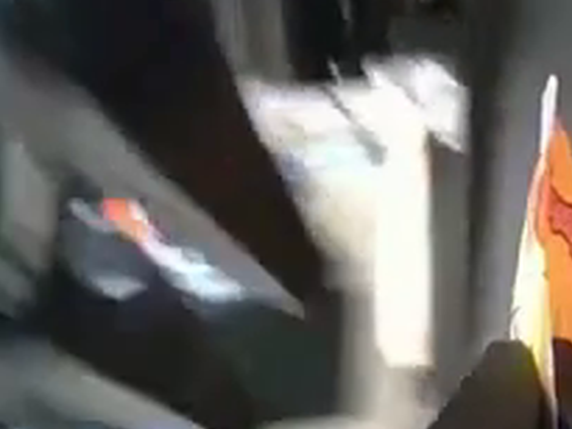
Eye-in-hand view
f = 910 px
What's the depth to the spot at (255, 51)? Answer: ~52.8 cm
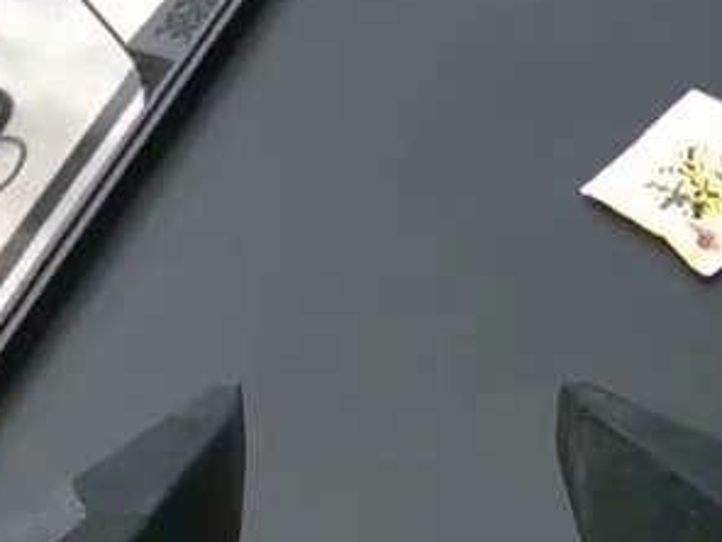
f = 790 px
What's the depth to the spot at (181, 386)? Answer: ~40.9 cm
